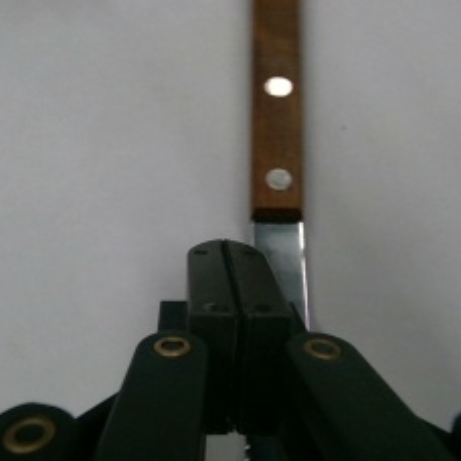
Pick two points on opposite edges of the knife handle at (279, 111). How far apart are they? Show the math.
Real span ≈ 1.2 cm
Opposite edges: (253, 111), (300, 111)
Span in the image = 300 - 253 = 47 px
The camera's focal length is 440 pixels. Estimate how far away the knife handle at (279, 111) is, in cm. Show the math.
Distance from the camera = focal length * real span / span in the image = 440 * 1.2 / 47 = 11.2 cm
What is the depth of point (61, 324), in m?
0.113
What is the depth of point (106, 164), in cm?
12.8
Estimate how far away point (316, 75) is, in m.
0.131
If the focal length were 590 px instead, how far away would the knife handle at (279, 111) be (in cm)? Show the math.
Distance from the camera = focal length * real span / span in the image = 590 * 1.2 / 47 = 15.1 cm
